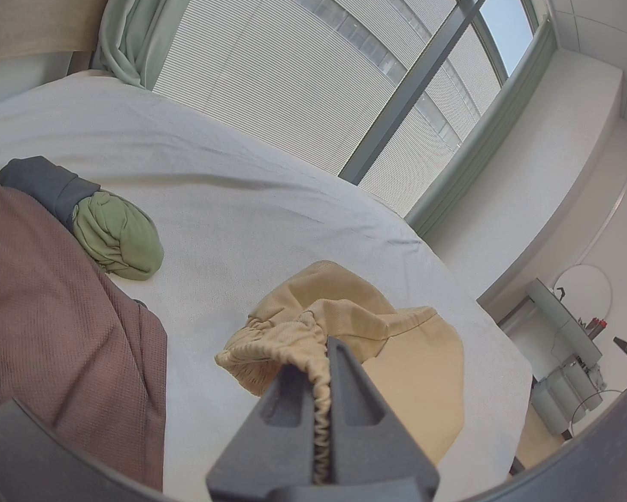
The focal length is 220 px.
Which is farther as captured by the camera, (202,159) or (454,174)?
(454,174)

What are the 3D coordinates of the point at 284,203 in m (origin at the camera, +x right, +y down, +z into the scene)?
(-0.079, -0.128, 0.588)

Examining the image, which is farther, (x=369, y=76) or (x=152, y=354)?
(x=369, y=76)

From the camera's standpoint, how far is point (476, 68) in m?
1.114

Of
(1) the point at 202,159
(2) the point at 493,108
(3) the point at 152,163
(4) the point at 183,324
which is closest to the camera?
(4) the point at 183,324

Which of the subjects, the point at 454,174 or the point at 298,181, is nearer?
the point at 298,181

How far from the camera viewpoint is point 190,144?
52.7 centimetres

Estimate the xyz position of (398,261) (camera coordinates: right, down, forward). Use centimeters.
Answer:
(29.6, 4.0, 75.1)

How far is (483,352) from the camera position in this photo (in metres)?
0.565

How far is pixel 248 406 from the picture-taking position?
20.2 cm

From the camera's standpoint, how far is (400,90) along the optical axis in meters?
1.164

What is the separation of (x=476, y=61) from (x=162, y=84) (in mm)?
2111

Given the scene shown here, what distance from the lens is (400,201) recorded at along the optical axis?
1765 millimetres

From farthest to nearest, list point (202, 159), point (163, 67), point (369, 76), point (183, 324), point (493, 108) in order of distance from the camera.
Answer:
point (493, 108) > point (369, 76) > point (163, 67) > point (202, 159) > point (183, 324)

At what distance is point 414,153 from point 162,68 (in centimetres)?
168.0

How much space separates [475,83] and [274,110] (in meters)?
1.605

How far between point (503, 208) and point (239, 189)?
2114 millimetres

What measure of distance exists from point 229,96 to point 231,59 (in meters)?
0.189

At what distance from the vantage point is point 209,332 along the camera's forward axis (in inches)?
9.39

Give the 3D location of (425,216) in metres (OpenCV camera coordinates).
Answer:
(0.995, -0.287, 1.821)

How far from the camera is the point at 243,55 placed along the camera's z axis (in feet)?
2.624

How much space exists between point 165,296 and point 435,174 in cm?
204.4

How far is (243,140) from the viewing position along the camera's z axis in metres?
0.840
